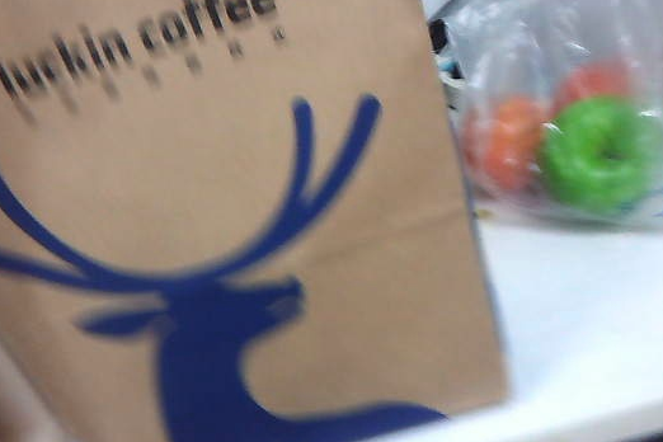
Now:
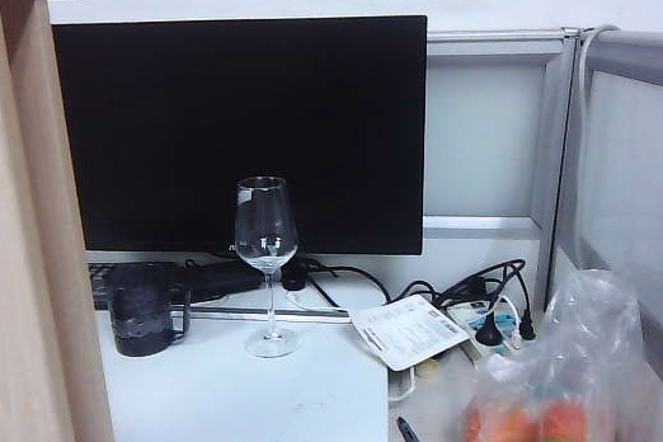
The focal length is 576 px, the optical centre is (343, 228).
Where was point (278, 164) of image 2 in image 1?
out of view
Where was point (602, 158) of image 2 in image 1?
out of view
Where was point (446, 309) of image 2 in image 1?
hidden
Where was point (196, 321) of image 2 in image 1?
hidden
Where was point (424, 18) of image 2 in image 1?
out of view
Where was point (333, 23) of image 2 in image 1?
out of view
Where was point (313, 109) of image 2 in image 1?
out of view
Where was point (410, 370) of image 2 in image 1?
hidden
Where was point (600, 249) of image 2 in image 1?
out of view
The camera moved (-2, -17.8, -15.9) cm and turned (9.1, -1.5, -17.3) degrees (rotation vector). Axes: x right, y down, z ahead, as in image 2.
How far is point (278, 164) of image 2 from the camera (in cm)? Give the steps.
Match in image 1: out of view, so can't triangulate
Depth by eye ~ 80.0 cm
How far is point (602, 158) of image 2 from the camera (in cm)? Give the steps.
Match in image 1: out of view, so can't triangulate
Depth by eye ~ 72.3 cm
